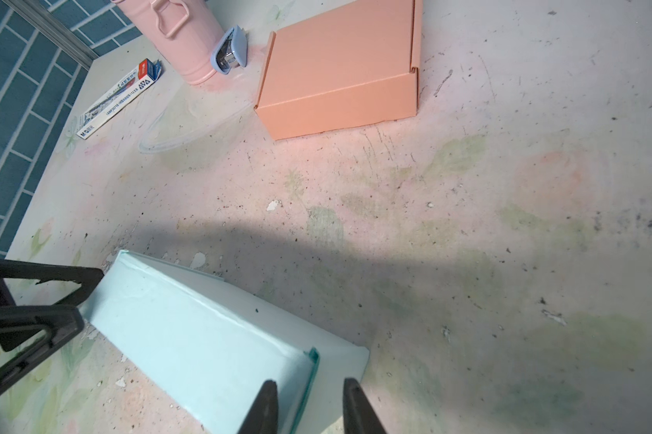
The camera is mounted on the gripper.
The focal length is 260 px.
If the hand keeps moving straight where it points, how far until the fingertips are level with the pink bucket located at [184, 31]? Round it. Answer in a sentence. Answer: Along the tool axis, the pink bucket located at [184, 31] sits beyond the tool tip by 36 cm.
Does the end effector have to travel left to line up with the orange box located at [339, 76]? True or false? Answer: false
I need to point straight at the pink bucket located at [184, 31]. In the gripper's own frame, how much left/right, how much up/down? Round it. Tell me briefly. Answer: Go 15 cm to the left and 16 cm up.
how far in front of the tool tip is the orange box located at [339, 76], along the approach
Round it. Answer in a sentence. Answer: Along the tool axis, the orange box located at [339, 76] sits beyond the tool tip by 20 cm.
